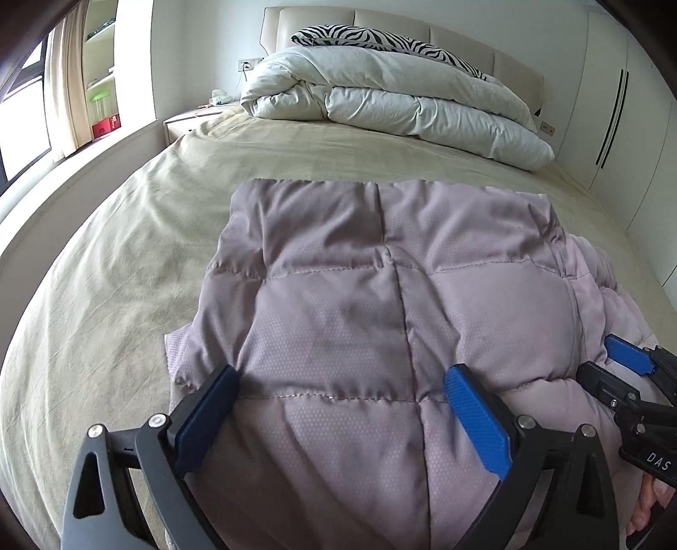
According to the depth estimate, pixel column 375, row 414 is 9.1 cm from the camera.
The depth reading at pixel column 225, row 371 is 9.5 cm.
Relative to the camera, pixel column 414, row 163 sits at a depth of 43.2 cm.
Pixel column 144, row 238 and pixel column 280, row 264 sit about 18.5 cm from each other.
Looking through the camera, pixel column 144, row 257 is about 19.4 cm away.
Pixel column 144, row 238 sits 20.6 cm from the camera.
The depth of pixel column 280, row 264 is 13.8 cm.
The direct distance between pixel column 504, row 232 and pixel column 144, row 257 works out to 29.5 cm.
